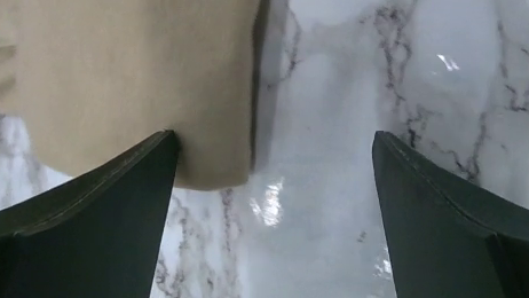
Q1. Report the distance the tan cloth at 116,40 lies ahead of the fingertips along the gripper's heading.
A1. I'd say 1.2 inches.

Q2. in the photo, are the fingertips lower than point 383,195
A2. No.

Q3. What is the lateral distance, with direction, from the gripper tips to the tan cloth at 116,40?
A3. Best guess: 2.1 inches to the left.

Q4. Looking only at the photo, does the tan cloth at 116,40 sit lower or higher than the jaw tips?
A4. In the photo, the tan cloth at 116,40 appears higher than the jaw tips.

